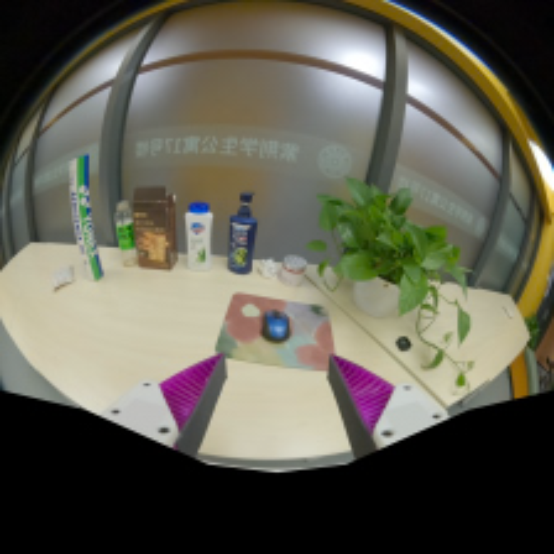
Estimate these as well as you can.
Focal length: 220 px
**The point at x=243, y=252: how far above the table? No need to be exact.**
3 inches

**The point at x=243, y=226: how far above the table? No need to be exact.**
6 inches

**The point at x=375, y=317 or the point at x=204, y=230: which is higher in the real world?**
the point at x=204, y=230

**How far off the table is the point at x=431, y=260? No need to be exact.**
9 inches

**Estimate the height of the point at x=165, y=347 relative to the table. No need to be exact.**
0 inches

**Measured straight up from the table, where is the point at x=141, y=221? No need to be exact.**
6 inches

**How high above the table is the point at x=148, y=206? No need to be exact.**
8 inches

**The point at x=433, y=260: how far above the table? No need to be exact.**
9 inches

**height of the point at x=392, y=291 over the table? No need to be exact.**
5 inches

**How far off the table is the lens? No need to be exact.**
15 inches

